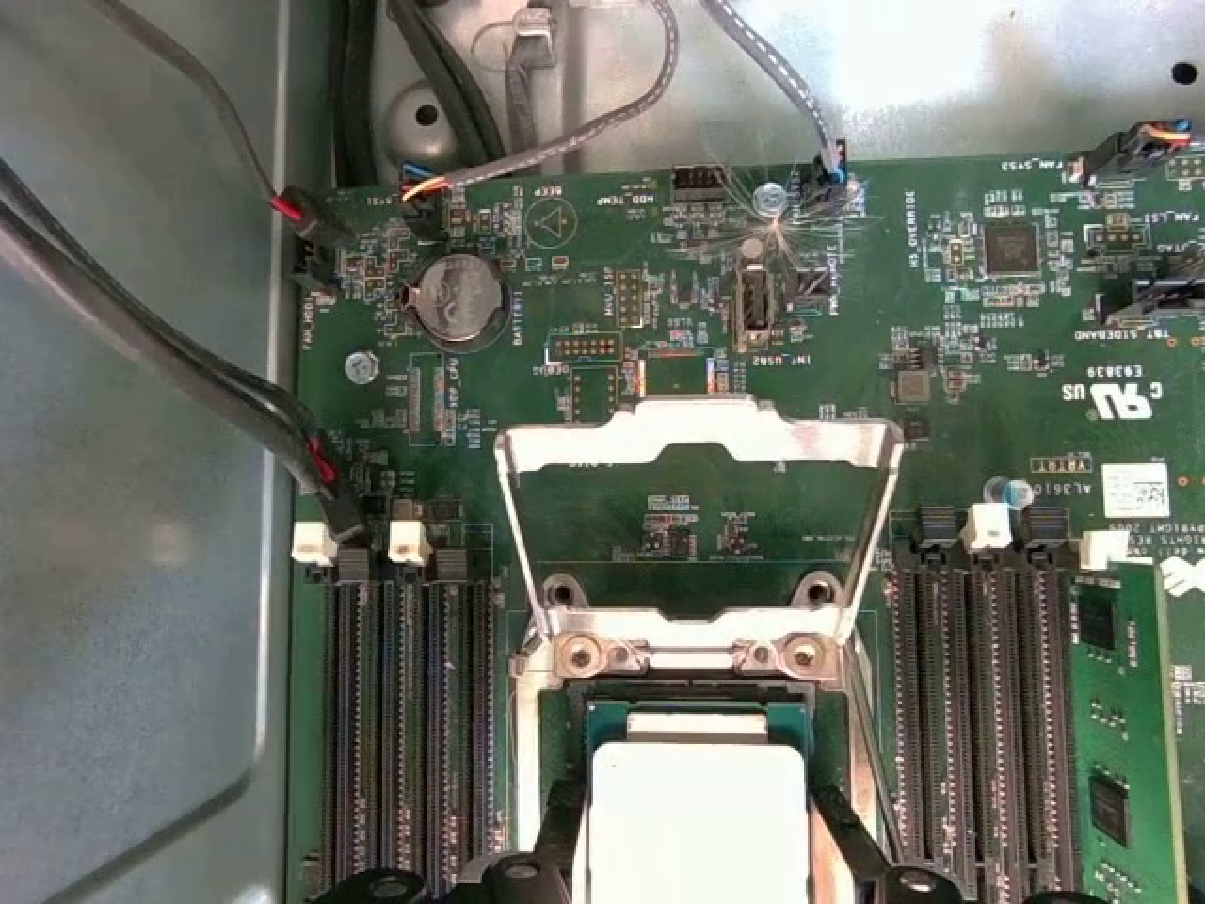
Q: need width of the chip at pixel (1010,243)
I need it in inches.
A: around 0.4 inches
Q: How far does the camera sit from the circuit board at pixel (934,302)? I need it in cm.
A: around 16.3 centimetres
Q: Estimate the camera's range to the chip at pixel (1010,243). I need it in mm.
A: around 163 millimetres
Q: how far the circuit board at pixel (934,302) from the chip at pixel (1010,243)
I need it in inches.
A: around 0.8 inches
